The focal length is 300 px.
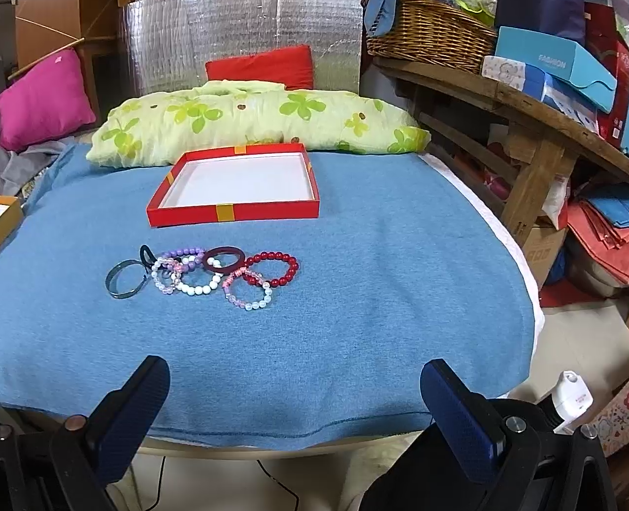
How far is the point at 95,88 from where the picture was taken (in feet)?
2.678

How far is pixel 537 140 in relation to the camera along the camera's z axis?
51.3cm

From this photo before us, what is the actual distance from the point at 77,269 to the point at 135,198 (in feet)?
0.687

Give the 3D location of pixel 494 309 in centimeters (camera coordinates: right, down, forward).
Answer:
(24.3, 6.8, 35.1)

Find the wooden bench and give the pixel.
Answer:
(534, 120)

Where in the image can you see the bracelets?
(209, 275)

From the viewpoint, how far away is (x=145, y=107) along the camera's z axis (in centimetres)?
63.6

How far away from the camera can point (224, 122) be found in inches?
23.84

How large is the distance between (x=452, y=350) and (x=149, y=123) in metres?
0.745

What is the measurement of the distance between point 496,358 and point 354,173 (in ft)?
1.406

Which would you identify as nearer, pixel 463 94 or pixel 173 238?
pixel 173 238

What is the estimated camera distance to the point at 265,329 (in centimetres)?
30.8

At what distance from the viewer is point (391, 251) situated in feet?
1.318

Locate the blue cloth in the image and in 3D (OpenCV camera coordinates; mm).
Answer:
[337, 317], at (26, 67, 324)

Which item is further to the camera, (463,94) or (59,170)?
(59,170)

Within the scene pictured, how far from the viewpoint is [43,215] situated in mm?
480

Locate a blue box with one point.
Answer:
(554, 66)

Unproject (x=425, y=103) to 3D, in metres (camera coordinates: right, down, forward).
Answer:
(0.484, -0.650, 1.119)

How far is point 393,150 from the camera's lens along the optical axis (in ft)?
2.285

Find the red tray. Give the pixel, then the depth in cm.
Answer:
(234, 211), 42.7 cm

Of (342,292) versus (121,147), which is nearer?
(342,292)

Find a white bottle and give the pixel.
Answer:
[571, 398]

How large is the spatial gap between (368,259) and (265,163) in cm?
34.1
